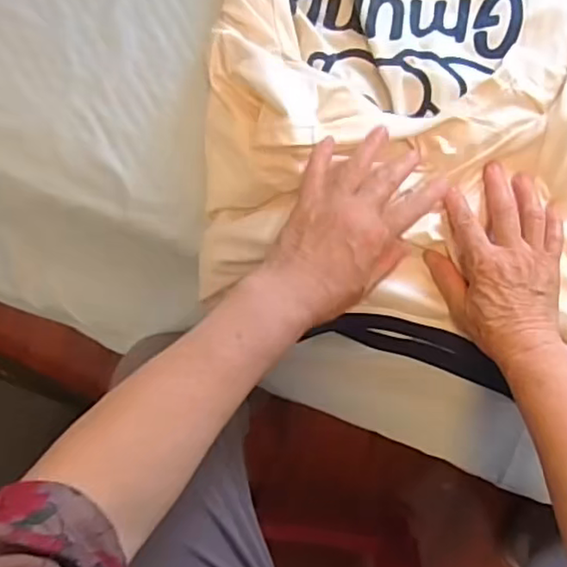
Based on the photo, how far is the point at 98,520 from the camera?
0.338 meters

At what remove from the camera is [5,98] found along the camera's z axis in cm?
55.2

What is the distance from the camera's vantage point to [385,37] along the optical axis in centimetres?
51.4

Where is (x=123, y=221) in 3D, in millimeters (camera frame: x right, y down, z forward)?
(-131, -52, 567)

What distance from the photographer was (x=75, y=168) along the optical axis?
1.812ft

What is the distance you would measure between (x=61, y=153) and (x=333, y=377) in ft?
1.062

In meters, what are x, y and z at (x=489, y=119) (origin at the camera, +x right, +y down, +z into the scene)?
(0.174, -0.135, 0.506)

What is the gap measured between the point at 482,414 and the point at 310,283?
0.311 metres

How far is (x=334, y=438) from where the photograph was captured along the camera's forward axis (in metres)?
1.012

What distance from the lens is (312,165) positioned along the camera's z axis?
48.2 centimetres

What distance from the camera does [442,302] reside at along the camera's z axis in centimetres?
51.9

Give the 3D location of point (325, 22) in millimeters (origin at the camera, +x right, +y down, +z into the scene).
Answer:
(40, -216, 530)

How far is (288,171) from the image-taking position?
0.500 m

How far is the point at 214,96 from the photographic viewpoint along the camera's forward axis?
503 millimetres

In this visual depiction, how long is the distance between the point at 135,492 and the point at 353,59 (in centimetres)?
36.8
